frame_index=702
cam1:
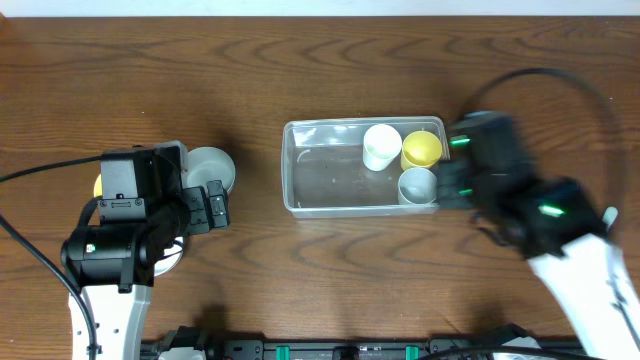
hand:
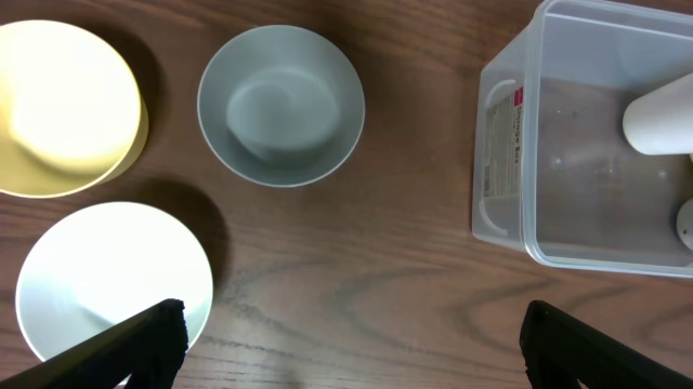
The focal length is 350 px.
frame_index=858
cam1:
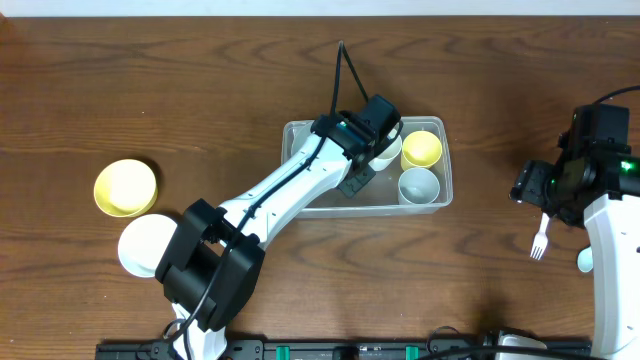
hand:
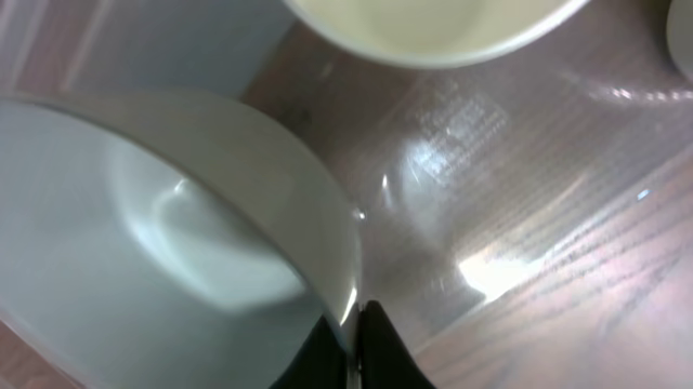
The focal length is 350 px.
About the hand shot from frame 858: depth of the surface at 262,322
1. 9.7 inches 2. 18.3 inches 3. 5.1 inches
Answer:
3
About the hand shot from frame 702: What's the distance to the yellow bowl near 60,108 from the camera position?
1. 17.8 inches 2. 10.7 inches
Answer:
2
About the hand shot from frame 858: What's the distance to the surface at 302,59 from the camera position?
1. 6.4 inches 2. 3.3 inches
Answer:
1
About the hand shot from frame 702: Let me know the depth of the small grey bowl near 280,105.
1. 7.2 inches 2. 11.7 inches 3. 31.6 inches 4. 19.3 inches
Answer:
2
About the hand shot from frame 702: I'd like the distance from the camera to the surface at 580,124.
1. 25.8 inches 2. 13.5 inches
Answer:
2
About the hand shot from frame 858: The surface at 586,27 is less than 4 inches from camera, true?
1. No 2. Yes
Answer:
1
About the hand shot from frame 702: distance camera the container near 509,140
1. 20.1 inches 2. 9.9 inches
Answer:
2
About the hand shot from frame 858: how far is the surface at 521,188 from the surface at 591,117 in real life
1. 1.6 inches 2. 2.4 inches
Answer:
1
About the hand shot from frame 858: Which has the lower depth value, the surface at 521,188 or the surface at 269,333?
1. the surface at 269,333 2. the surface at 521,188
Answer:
1
